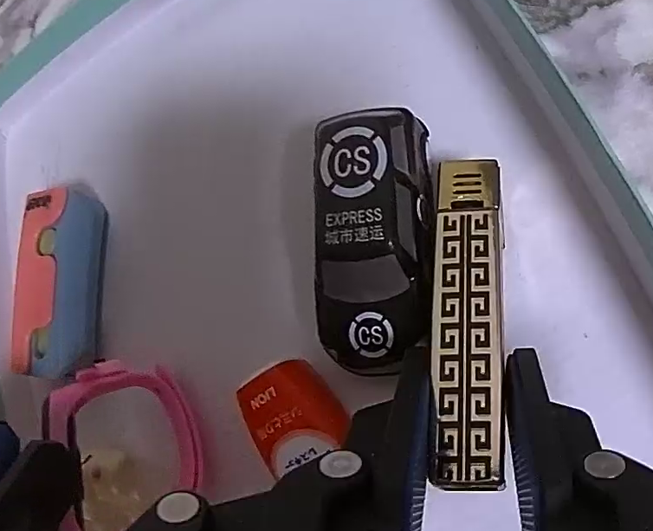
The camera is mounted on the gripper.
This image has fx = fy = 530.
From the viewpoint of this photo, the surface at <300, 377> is 139 millimetres away.
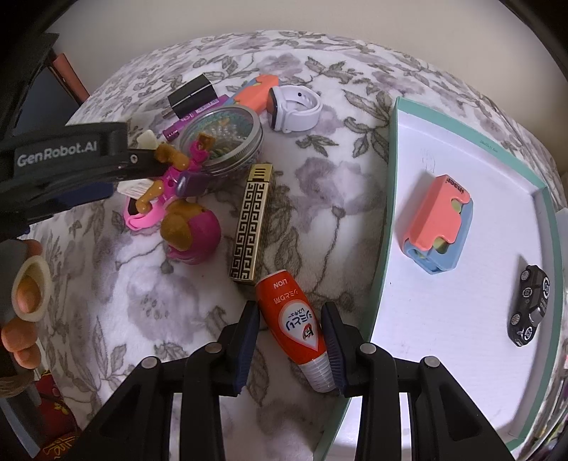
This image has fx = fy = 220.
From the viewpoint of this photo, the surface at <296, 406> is 112 millimetres away.
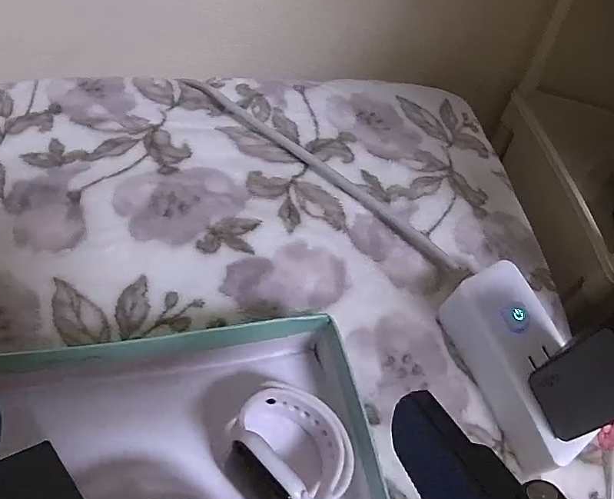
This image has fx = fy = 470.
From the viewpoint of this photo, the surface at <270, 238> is 267 millimetres away.
